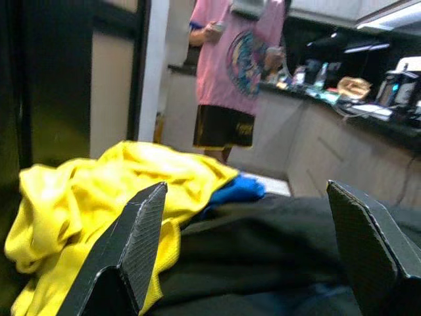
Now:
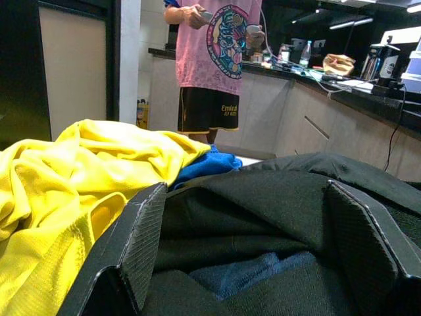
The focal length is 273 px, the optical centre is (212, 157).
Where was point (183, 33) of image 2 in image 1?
[205, 54]
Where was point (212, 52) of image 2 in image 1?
[231, 73]
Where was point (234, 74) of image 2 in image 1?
[251, 94]
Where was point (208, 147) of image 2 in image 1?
[236, 173]
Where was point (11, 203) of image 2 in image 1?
[68, 220]
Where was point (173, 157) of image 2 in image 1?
[206, 182]
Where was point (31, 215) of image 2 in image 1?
[80, 231]
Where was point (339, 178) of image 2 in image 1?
hidden
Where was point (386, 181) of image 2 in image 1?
out of view
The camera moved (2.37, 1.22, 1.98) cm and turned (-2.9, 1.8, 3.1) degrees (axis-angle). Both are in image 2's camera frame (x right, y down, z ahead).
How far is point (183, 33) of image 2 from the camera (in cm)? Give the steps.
In image 1: (205, 54)
Lens distortion: small
With the camera's turn undone = (205, 54) rotated by (2.9, -1.8, -3.1) degrees = (190, 38)
Disparity in x = 190 − 183 = 7 px, too small to triangulate
Depth ≈ 122.1 cm
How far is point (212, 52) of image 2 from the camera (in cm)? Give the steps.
In image 1: (231, 73)
Lens distortion: small
With the camera's turn undone = (231, 73) rotated by (2.9, -1.8, -3.1) degrees = (218, 57)
Disparity in x = 218 − 212 = 6 px, too small to triangulate
Depth ≈ 117.7 cm
